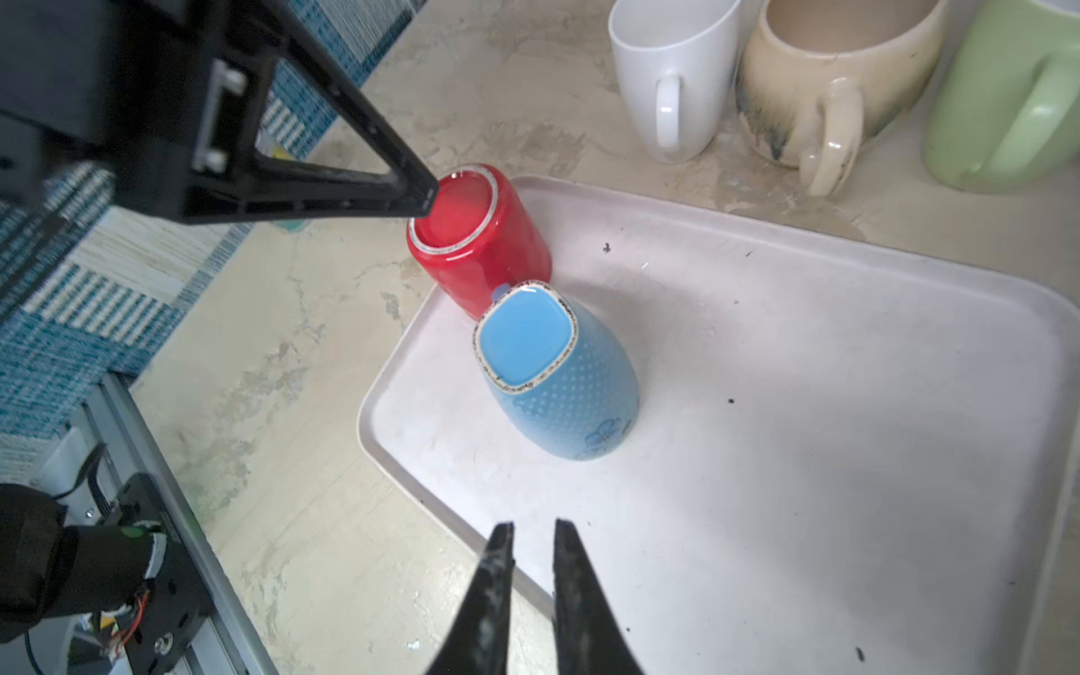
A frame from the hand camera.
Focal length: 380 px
The red mug at column 478, row 244 is the destination. Which way should the tall white ceramic mug at column 699, row 43 be pushed: left or right?
Left.
Could you check if the beige mug at column 838, row 62 is to the left or right of the red mug at column 478, row 244 in this image?
Right.
In the wrist camera image, does the blue mug at column 553, row 359 need to be moved right or left to be at the beige mug at column 838, row 62?
Right.
Robot gripper fingers open to 1 inch: is the blue mug at column 553, row 359 narrow enough to fit between them? Return a boolean.
False
